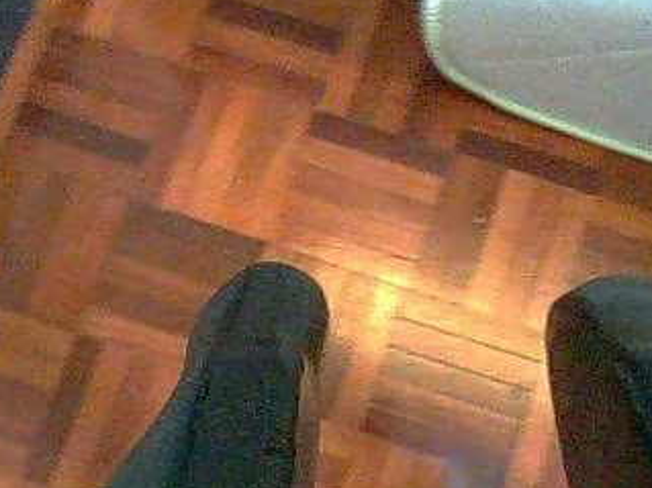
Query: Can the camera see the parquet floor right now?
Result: Yes.
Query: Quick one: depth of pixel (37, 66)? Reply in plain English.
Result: Maybe 0.733 m.
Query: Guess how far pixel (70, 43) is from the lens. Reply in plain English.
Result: I'd estimate 0.735 m.
